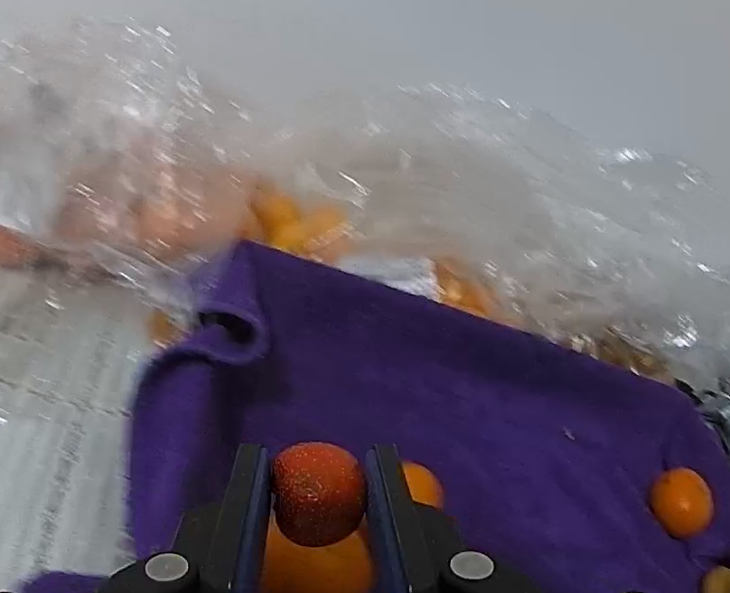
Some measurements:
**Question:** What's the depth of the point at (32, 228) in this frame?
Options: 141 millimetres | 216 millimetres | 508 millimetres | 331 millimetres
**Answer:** 216 millimetres

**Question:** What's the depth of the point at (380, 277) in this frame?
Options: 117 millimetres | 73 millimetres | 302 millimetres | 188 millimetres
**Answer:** 302 millimetres

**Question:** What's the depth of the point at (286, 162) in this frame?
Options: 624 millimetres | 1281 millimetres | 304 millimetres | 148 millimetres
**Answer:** 304 millimetres

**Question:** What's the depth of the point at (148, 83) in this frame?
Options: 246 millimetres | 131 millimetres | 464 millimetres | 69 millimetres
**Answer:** 246 millimetres

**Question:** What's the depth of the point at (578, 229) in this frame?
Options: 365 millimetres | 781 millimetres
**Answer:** 365 millimetres

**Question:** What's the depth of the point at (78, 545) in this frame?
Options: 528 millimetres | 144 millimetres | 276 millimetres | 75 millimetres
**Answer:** 144 millimetres

